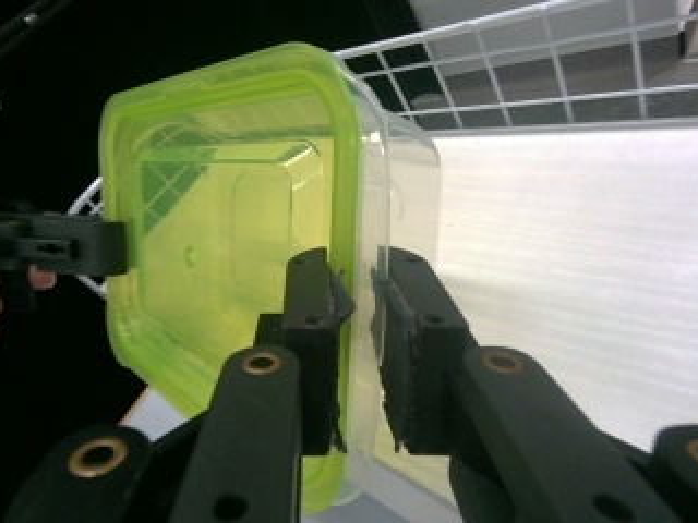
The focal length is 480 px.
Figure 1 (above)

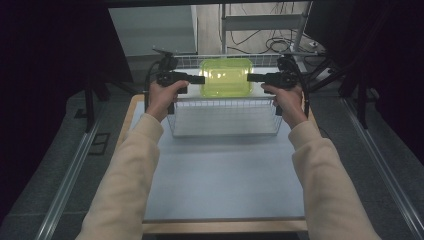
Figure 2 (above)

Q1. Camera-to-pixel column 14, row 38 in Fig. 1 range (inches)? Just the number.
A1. 37.6

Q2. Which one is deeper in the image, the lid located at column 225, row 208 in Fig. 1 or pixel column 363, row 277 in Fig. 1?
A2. lid located at column 225, row 208 in Fig. 1

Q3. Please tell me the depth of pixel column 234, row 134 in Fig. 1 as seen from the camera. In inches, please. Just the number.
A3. 7.0

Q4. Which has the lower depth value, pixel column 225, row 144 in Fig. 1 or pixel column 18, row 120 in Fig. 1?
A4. pixel column 225, row 144 in Fig. 1

